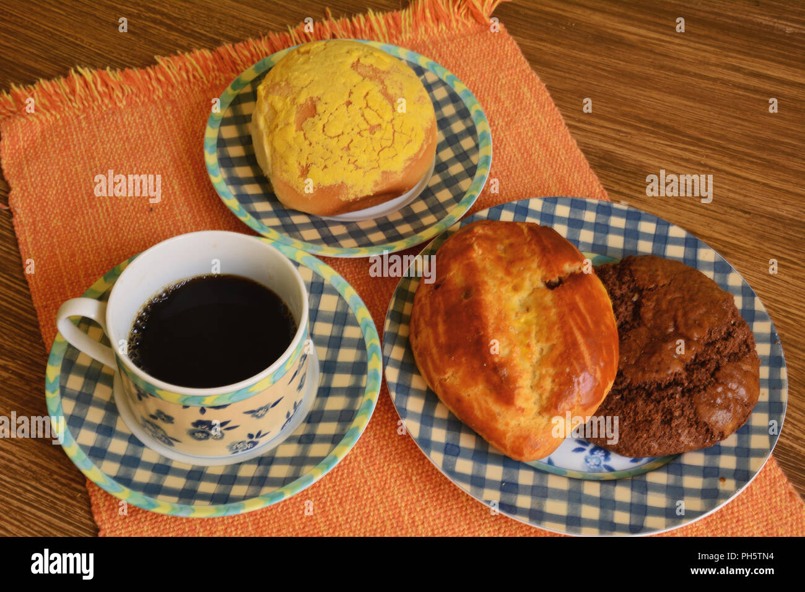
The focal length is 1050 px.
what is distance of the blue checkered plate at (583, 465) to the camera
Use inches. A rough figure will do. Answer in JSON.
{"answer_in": 21}

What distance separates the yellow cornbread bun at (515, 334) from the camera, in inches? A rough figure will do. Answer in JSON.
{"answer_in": 20}

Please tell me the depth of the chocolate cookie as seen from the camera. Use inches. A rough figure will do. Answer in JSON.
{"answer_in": 21}

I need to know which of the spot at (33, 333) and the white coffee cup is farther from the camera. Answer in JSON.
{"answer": "spot at (33, 333)"}

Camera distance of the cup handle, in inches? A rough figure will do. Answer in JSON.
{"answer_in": 19}

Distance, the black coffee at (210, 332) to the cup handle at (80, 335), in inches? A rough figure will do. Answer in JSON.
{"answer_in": 2}

